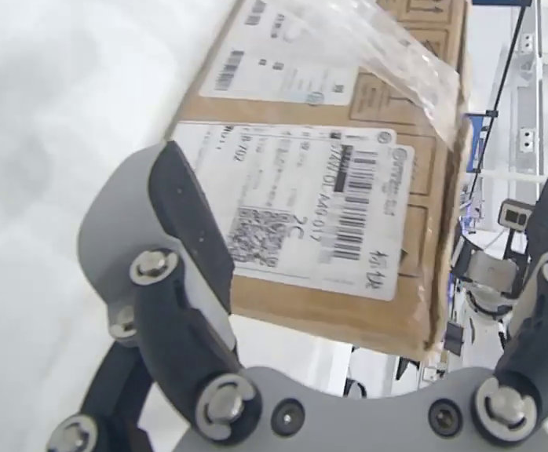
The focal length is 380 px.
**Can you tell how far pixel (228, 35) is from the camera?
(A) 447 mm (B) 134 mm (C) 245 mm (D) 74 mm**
C

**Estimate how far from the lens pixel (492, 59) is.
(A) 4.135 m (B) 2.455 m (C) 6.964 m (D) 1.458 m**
B

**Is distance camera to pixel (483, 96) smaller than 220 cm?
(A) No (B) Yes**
A

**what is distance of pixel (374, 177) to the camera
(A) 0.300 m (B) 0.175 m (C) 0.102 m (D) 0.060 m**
B

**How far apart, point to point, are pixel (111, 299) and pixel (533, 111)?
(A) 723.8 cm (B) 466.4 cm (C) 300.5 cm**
A

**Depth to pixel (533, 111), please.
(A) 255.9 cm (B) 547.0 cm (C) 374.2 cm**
B

